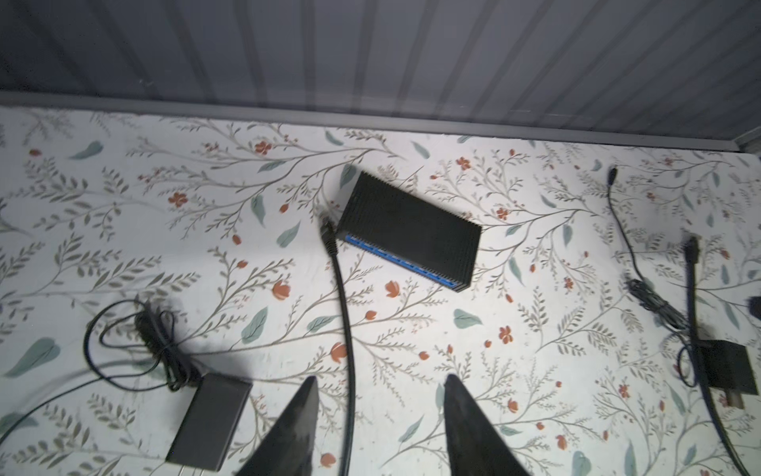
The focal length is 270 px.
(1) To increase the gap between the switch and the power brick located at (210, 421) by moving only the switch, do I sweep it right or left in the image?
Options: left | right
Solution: right
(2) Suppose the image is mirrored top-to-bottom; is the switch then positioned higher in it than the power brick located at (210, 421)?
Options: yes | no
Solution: no
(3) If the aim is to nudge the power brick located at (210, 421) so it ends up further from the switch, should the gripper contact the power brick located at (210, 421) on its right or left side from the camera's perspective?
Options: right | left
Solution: right
